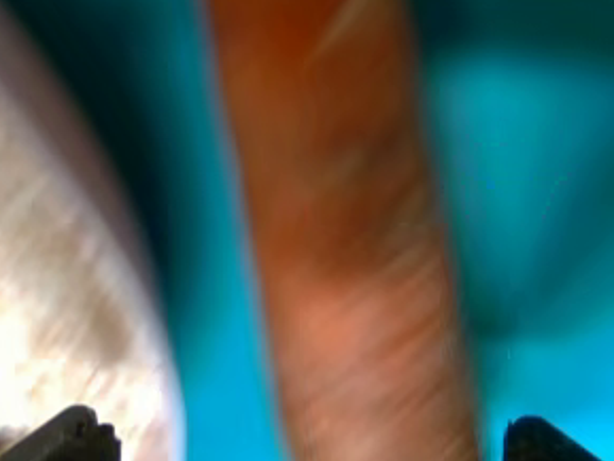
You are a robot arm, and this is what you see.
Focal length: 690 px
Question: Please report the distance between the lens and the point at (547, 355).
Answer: Roughly 4.4 in.

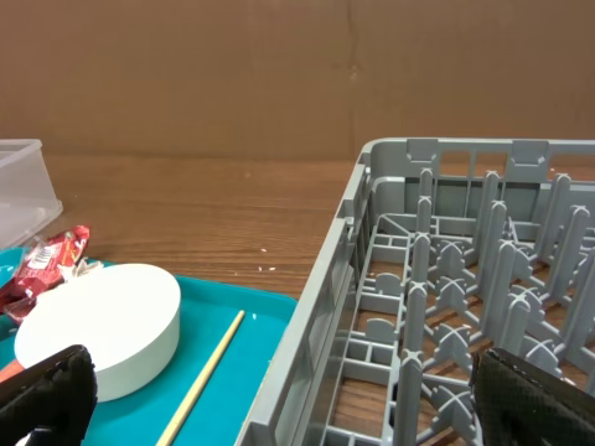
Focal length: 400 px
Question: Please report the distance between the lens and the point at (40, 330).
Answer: Roughly 11.4 in.

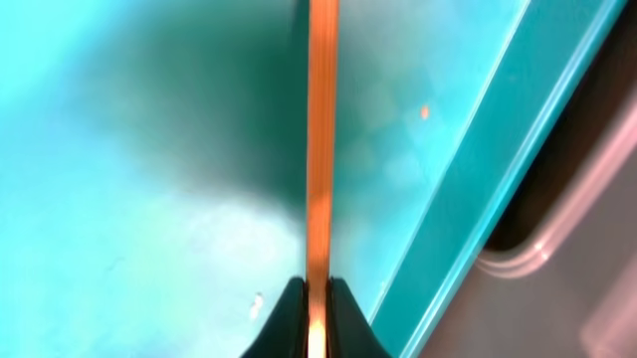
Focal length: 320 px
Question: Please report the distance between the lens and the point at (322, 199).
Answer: Roughly 3.7 in.

